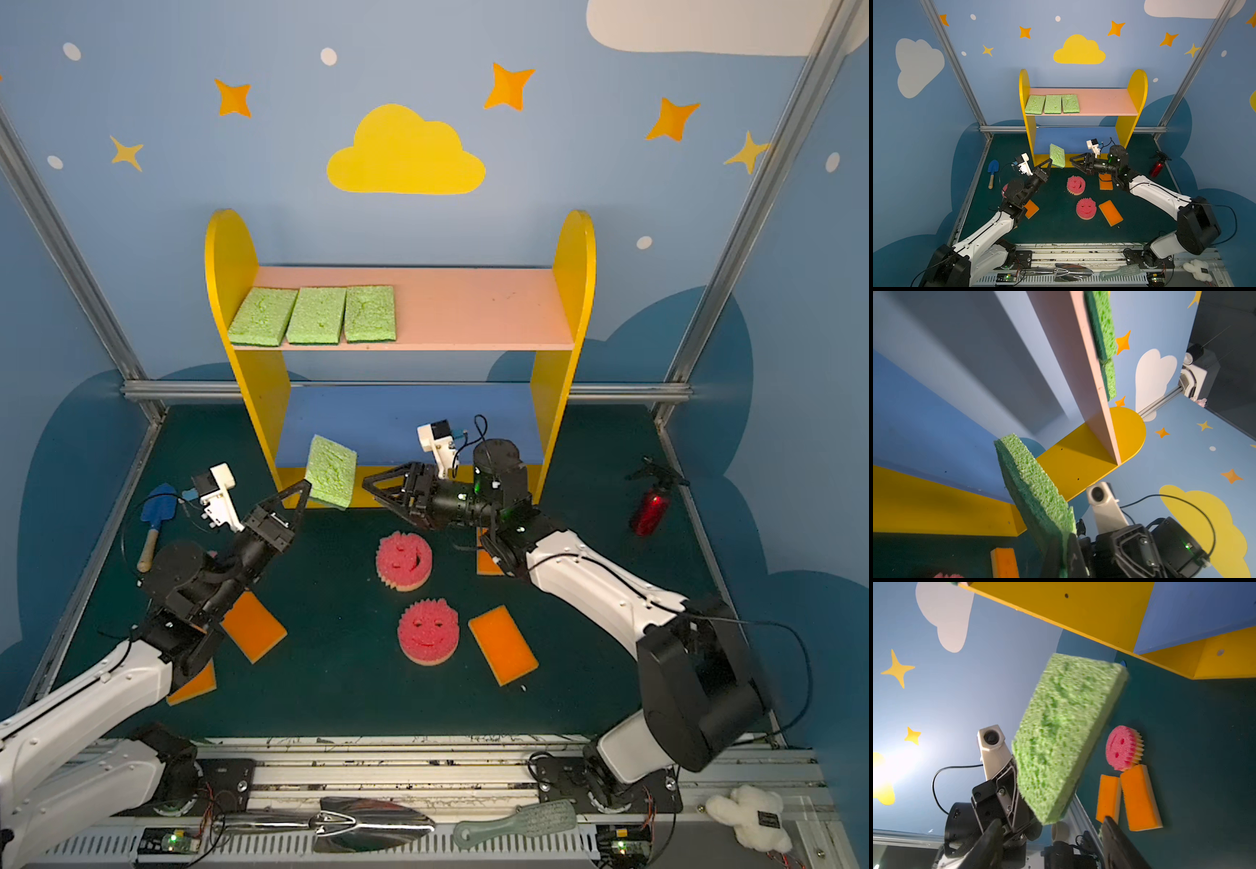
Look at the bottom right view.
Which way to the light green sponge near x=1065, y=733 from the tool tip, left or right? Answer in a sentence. Relative to the end effector, the light green sponge near x=1065, y=733 falls on the right.
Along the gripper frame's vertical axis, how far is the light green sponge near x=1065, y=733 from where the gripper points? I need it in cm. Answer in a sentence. Relative to where the jaws point in the wrist view, the light green sponge near x=1065, y=733 is 2.8 cm up.
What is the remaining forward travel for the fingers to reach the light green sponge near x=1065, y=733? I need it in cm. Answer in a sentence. The axial distance from the jaws to the light green sponge near x=1065, y=733 is 4.5 cm.
